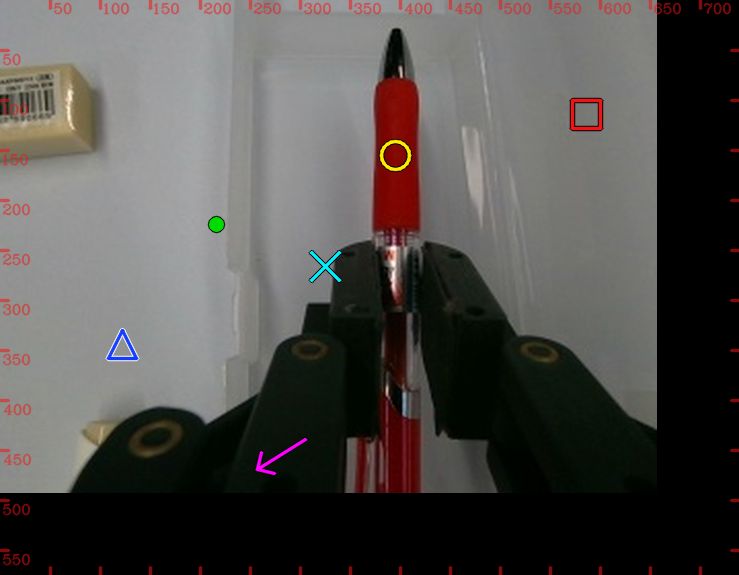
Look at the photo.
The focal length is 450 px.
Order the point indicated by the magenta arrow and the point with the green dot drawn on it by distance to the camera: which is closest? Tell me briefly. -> The point indicated by the magenta arrow sits closer.
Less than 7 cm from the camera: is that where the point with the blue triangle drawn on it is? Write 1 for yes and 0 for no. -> 0
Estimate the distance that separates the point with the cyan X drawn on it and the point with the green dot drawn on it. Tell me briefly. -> Approximately 3.4 cm.
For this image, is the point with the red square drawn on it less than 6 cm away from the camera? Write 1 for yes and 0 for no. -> 0
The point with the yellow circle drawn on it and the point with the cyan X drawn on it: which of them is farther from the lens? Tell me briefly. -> It's the point with the cyan X drawn on it.
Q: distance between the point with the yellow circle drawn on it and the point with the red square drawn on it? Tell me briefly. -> Roughly 9.6 cm.
